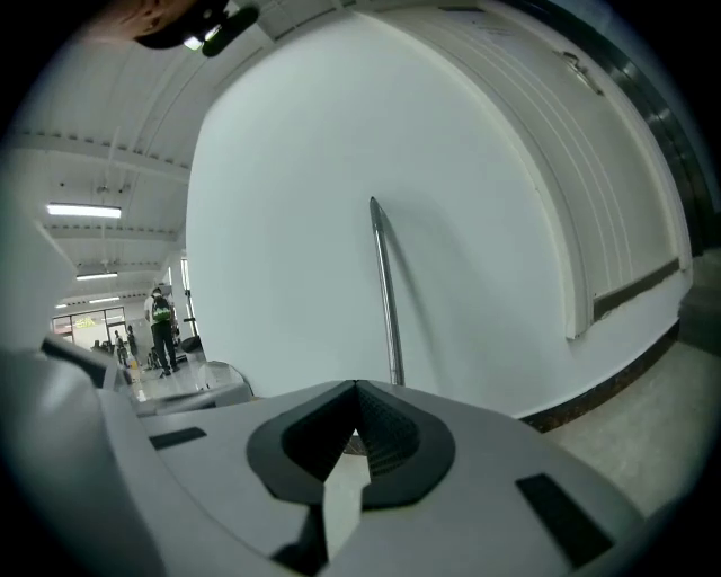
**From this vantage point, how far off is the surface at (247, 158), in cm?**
50.3 cm

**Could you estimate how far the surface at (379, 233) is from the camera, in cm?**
31.5 cm

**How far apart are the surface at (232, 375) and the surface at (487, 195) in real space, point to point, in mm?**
1044 mm

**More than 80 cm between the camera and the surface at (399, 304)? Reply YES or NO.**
NO

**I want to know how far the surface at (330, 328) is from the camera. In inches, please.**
16.6 in

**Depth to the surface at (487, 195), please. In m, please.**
0.287 m

